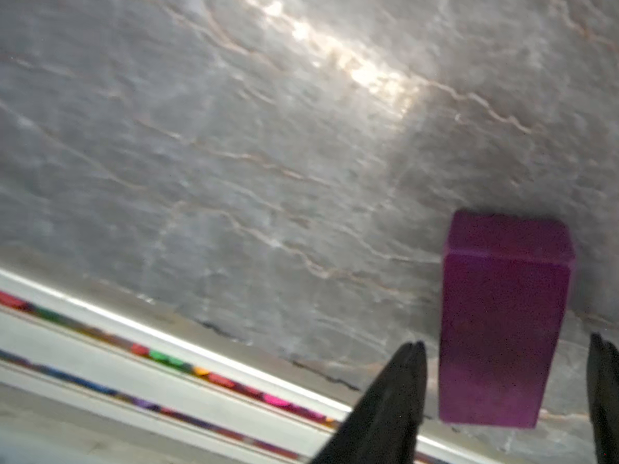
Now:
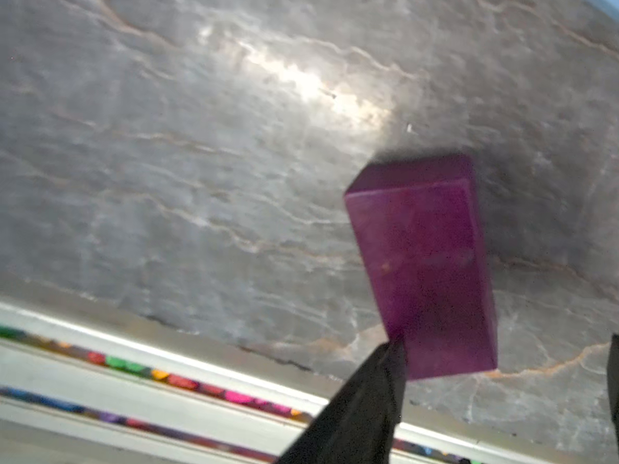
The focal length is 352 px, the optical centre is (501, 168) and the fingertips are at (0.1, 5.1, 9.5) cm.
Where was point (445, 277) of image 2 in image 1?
[520, 343]
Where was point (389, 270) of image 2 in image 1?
[466, 327]
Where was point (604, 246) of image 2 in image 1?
out of view
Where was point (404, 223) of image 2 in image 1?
[496, 289]
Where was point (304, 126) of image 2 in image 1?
[402, 165]
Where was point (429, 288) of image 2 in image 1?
[500, 349]
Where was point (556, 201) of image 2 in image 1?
out of view
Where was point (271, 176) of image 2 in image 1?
[357, 209]
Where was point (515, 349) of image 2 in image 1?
[568, 395]
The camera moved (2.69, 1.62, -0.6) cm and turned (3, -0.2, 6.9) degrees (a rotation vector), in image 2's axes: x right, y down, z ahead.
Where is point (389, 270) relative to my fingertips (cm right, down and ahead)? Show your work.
Same point in image 1: (466, 327)
Lens distortion: small
With the camera's turn undone = (466, 327) rotated by (-3, 0.2, -6.9) degrees = (487, 353)
Disparity in x = 487 - 389 = 98 px
Pixels from centre = 487 - 501 = -14 px
Depth = (focal length * move right - pixels from centre * move ahead) / disparity = (352 * 2.69 - (-14) * (-0.6)) / 98 = (946.88 - 8.4) / 98 = 938.48 / 98 = 9.6 cm
Right of the camera: about -3.0 cm
Down from the camera: about 2.6 cm
Offset = (right, down, depth) - fingertips = (-3.0, 2.6, 9.6) - (0.1, 5.1, 9.5) = (-3.1, -2.5, 0.1) cm
Would the fingertips close on that exact spot? no
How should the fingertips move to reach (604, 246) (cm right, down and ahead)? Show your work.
Same point in image 1: out of view, so can't triangulate
Depth: about 10.6 cm
Right of the camera = (x - centre x) * depth / focal length = (604 - 501) * 10.6 / 352 = 3.1 cm
Down from the camera = (y - centre y) * depth / focal length = (246 - 168) * 10.6 / 352 = 2.3 cm
Offset = (right, down, depth) - fingertips = (3.1, 2.3, 10.6) - (0.1, 5.1, 9.5) = (3.0, -2.8, 1.1) cm
Would the fingertips close on that exact spot? no
